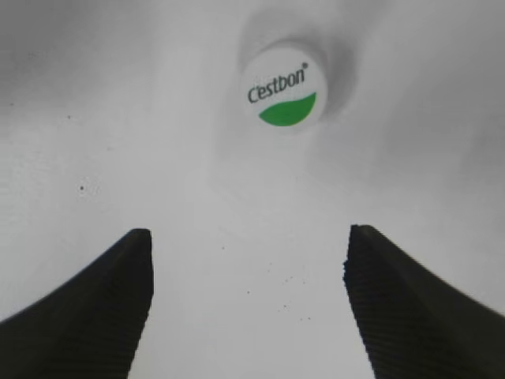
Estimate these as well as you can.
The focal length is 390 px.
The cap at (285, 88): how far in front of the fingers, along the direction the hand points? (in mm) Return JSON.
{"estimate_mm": 33}

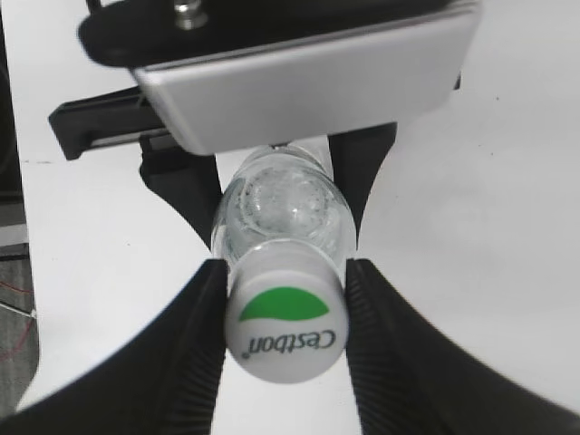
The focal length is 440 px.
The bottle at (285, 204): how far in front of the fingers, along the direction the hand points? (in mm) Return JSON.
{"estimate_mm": 42}

